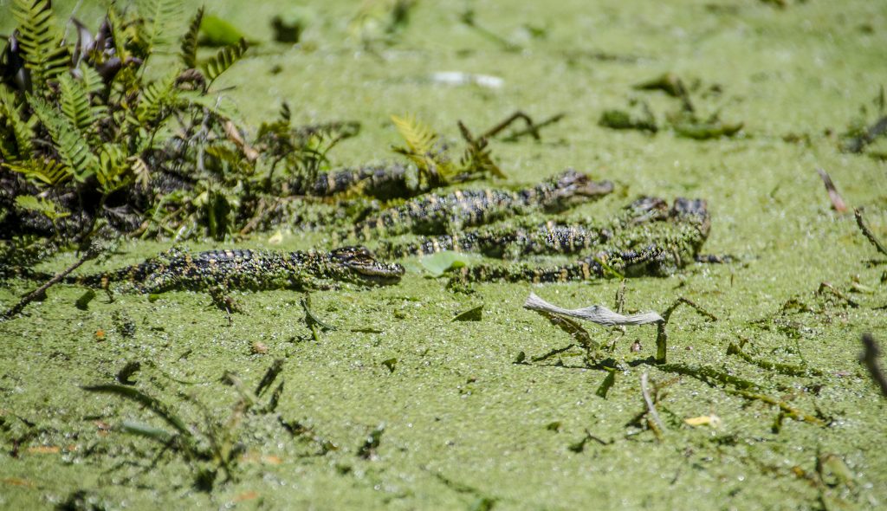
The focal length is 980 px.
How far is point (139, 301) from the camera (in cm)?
60.1
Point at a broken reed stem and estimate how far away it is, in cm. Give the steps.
Location: (780, 405)
Edges: (727, 390), (824, 424)
Size in pixels = sqrt((824 - 727)^2 + (424 - 390)^2) = 103 px
Actual size ≈ 5.4 cm
Distance from the camera = focal length * actual size / size in pixels = 980 * 5.4 / 103 = 51.4 cm
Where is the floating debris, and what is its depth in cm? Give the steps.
Location: (592, 313)
Edges: (523, 303), (663, 320)
Size in pixels = sqrt((663 - 523)^2 + (320 - 303)^2) = 141 px
Actual size ≈ 8.3 cm
Distance from the camera = focal length * actual size / size in pixels = 980 * 8.3 / 141 = 57.7 cm
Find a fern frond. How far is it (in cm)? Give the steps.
Location: (66, 139)
Edges: (34, 96), (91, 174)
Size in pixels = sqrt((91 - 34)^2 + (174 - 96)^2) = 97 px
Actual size ≈ 6.1 cm
Distance from the camera = focal length * actual size / size in pixels = 980 * 6.1 / 97 = 61.6 cm
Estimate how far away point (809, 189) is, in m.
0.827
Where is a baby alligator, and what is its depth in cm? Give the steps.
Location: (249, 270)
Edges: (67, 279), (403, 268)
Size in pixels = sqrt((403 - 67)^2 + (279 - 268)^2) = 336 px
Actual size ≈ 21.6 cm
Distance from the camera = focal length * actual size / size in pixels = 980 * 21.6 / 336 = 63.0 cm
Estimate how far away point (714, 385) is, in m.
0.538
